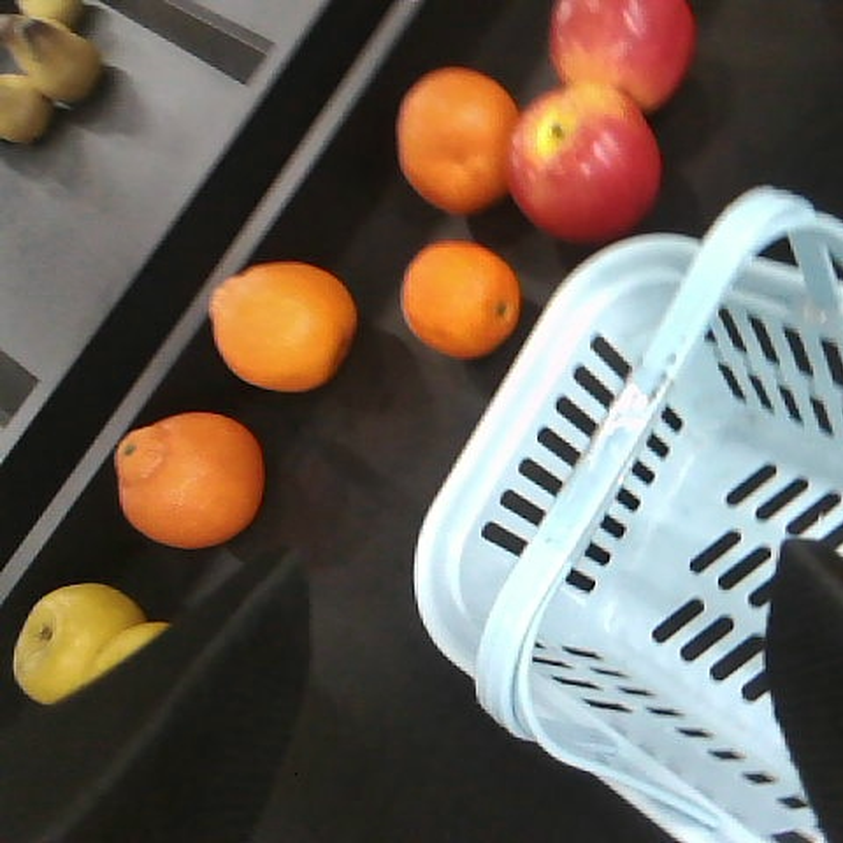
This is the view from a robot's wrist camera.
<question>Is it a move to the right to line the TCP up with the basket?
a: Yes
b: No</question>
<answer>a</answer>
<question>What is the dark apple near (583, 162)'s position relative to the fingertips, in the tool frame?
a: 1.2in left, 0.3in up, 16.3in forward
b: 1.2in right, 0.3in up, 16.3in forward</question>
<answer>b</answer>
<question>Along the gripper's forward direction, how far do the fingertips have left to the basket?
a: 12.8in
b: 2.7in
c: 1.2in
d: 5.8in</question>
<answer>a</answer>
